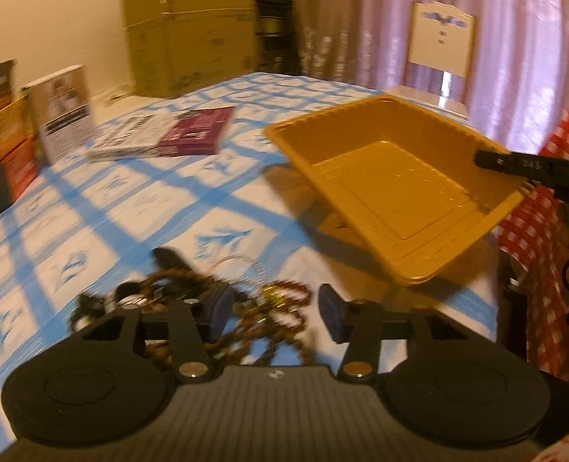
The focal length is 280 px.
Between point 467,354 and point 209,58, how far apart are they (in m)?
0.949

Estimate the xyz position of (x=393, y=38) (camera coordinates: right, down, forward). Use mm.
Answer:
(622, -1066, 1215)

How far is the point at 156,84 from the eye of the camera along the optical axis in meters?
0.728

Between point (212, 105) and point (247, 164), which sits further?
point (212, 105)

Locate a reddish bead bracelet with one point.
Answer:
[287,302]

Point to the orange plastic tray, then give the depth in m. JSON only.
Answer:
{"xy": [396, 181], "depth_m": 0.313}

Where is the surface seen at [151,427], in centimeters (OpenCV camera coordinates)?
(-2.5, 3.8, 3.9)

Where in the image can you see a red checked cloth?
(539, 208)

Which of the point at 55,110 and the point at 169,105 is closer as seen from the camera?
the point at 55,110

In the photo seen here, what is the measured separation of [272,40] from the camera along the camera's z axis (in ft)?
4.582

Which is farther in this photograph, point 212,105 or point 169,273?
point 212,105

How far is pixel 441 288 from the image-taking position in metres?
0.212

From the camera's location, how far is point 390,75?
1.357 meters

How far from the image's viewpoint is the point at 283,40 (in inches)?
58.69

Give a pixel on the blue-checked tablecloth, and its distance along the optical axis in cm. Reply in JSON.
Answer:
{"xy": [107, 212], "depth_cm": 29.4}

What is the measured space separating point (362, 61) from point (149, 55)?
1227 mm

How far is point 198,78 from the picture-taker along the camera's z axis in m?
0.757

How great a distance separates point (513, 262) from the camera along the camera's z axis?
2.311 ft

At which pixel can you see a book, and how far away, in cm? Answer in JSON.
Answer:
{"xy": [171, 136], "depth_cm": 41.8}

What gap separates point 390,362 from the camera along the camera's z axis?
0.542ft

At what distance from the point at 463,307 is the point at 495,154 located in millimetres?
155

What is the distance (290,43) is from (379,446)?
1968mm
